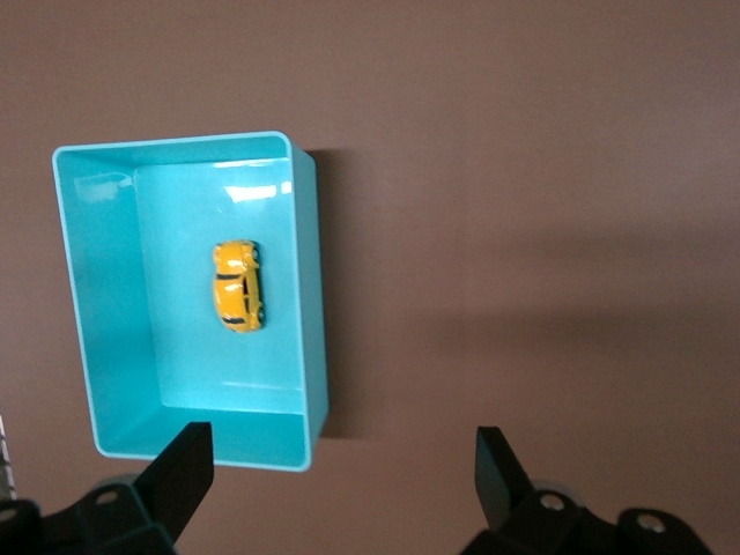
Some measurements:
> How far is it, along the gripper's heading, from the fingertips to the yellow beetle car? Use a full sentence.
Only counting the approach direction, the yellow beetle car is forward of the fingertip plane by 331 millimeters.
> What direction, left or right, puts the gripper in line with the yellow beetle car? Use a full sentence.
The yellow beetle car lies to the gripper's left.
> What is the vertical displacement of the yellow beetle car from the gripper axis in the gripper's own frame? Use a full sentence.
The tool-frame vertical offset from the gripper line to the yellow beetle car comes out to 14 millimeters up.
